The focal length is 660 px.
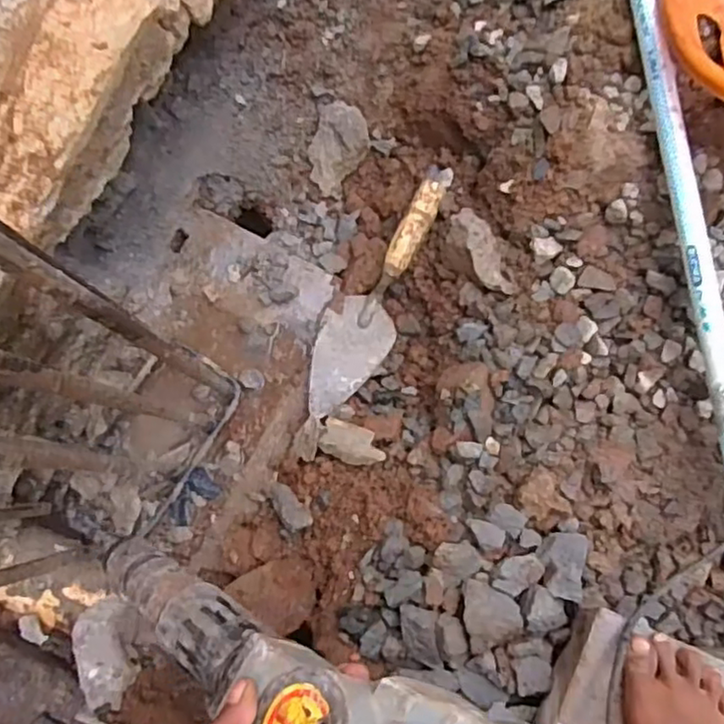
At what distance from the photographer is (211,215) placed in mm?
880

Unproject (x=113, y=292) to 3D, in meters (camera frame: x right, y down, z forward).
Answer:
(-0.281, -0.069, 0.807)

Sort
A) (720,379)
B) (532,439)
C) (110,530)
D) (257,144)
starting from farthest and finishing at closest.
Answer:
(257,144), (110,530), (532,439), (720,379)

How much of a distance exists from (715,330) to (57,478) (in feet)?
2.452

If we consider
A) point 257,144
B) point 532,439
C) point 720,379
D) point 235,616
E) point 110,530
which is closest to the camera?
point 235,616

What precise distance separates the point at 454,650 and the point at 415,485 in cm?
18.0

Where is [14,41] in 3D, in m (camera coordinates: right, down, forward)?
(-0.272, -0.246, 0.594)

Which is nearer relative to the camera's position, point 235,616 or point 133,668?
point 235,616

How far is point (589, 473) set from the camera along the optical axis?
2.327ft

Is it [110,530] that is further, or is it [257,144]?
[257,144]

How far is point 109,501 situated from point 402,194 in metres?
0.513

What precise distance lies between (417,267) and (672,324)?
0.300m

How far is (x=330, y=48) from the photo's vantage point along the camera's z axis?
2.860ft

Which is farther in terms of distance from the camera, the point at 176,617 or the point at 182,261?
the point at 182,261

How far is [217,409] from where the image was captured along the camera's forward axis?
81.2cm

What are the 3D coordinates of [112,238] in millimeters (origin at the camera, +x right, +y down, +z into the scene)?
(-290, -134, 841)

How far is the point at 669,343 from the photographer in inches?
27.59

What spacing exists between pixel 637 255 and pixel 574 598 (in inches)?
14.86

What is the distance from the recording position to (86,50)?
61.2 centimetres

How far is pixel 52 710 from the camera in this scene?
24.80 inches

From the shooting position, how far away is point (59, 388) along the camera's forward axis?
40.3cm

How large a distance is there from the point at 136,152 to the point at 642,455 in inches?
26.62

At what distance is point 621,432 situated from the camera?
702 millimetres
